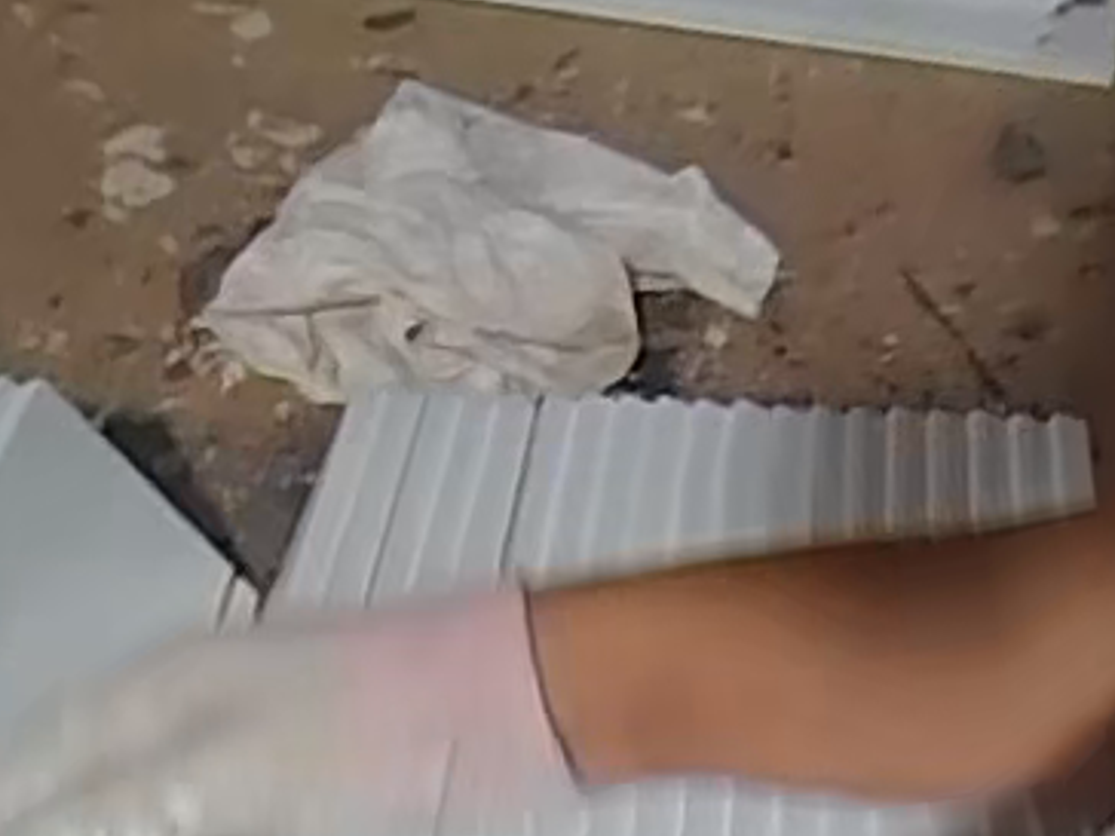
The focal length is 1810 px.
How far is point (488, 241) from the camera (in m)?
0.836
